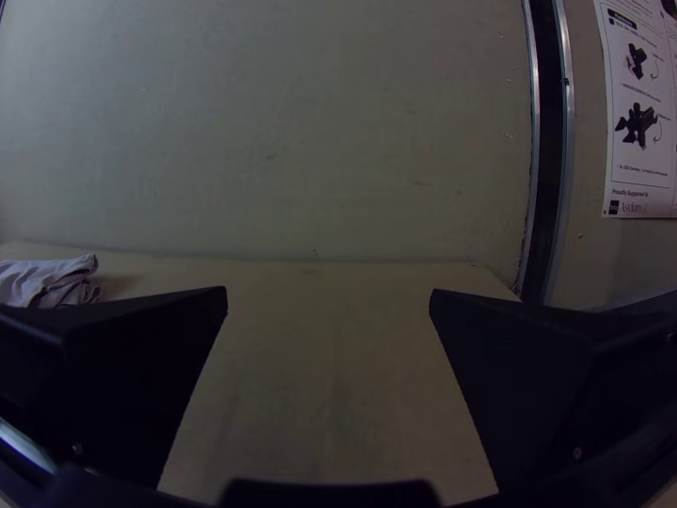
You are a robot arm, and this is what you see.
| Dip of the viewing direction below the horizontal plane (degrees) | 20 |
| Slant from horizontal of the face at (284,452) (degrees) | 0 |
